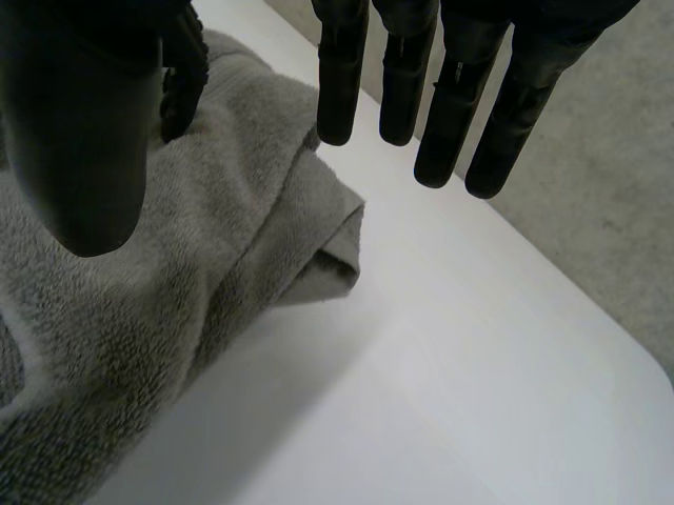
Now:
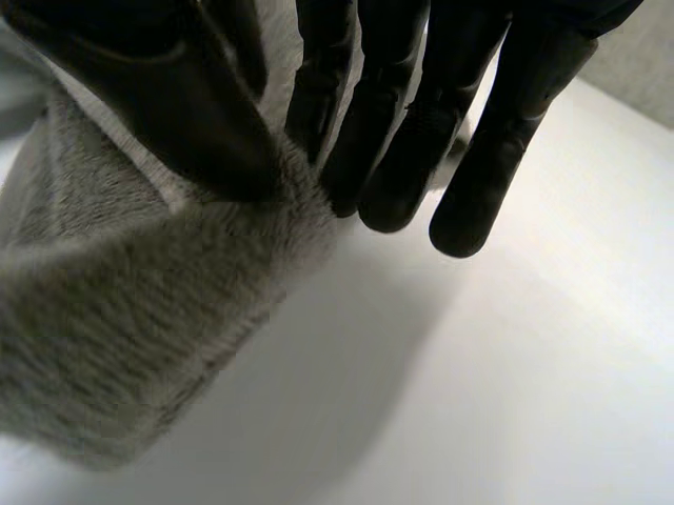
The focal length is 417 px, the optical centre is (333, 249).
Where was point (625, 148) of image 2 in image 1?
[495, 263]
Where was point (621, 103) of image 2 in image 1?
[503, 219]
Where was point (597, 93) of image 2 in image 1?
[486, 207]
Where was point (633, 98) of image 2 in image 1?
[512, 216]
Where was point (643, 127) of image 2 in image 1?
[515, 243]
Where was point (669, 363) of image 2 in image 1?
[473, 465]
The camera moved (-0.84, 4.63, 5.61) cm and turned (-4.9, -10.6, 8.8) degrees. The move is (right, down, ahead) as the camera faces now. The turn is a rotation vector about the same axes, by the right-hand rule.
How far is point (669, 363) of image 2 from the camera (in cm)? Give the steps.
Match in image 1: (473, 465)
Lens distortion: small
With the camera's turn undone = (473, 465) rotated by (4.9, 10.6, -8.8) degrees = (589, 408)
Shift in x = 589 - 669 = -80 px
Pixels from centre = 589 - 333 = 256 px
Depth = (focal length * move right - pixels from centre * move ahead) / shift = (417 * (-0.84) - 256 * 5.61) / (-80) = (-350.28 - 1436.16) / (-80) = -1786.44 / (-80) = 22.3 cm
